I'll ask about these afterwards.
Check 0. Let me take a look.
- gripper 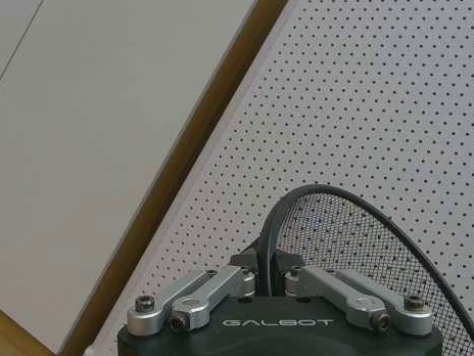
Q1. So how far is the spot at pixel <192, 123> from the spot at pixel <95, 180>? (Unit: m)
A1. 0.201

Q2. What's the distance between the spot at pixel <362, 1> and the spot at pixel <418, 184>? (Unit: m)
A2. 0.309

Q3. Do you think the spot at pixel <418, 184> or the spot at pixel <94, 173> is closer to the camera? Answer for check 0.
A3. spot at pixel <418, 184>

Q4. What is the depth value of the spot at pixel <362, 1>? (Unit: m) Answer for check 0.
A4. 0.644

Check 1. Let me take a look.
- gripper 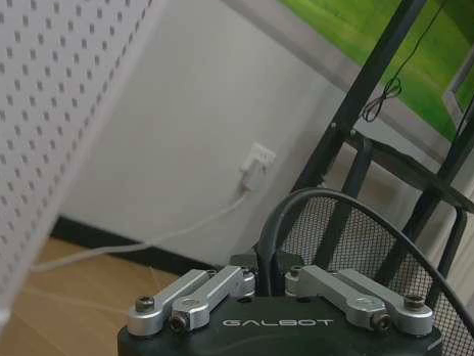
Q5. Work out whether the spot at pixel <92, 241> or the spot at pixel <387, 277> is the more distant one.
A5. spot at pixel <387, 277>

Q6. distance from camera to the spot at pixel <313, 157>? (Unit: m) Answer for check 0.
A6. 0.635

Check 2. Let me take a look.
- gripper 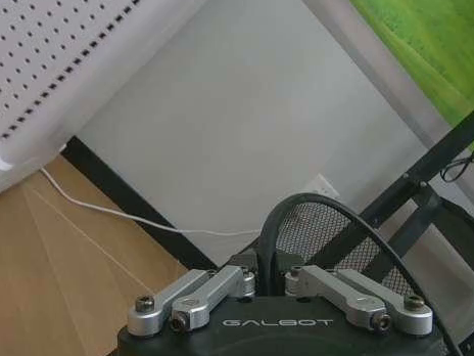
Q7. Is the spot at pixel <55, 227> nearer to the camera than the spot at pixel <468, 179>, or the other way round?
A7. spot at pixel <55, 227>

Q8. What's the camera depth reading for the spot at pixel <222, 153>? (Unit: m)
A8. 1.028

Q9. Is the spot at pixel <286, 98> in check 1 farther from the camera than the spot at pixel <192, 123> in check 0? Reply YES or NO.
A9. YES

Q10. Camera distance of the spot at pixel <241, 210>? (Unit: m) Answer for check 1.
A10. 1.161

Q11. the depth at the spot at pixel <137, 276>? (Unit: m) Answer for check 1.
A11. 1.010

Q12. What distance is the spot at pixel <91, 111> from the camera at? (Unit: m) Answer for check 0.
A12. 0.728

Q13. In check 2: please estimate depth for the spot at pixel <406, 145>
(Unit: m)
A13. 1.061

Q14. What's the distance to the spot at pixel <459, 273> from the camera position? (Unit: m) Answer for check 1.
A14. 1.470

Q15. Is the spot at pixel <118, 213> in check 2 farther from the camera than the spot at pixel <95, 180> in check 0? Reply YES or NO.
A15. YES

